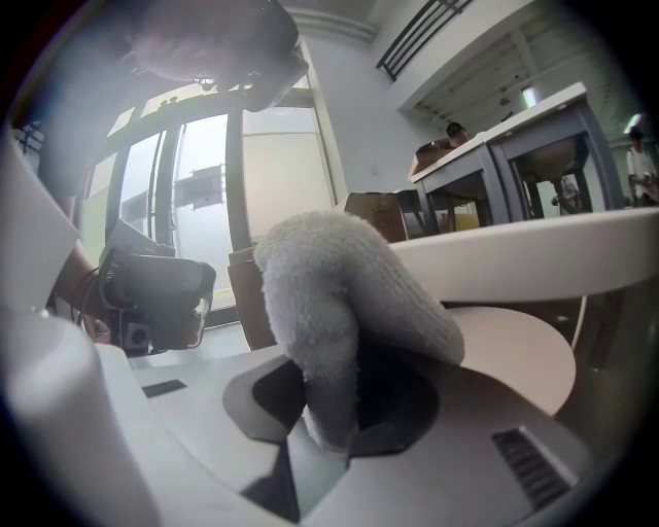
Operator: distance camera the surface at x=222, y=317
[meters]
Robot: About 1.210 meters from the camera.
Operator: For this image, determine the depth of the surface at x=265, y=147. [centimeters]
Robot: About 137.5 centimeters from the camera.
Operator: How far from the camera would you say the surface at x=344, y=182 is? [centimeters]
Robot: Around 131.8 centimeters.
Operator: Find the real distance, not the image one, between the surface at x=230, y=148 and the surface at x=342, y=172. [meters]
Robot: I get 1.201 meters.
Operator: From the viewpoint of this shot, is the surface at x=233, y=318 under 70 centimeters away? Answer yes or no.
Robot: No.
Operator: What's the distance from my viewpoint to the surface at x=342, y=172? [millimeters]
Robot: About 1307 millimeters.
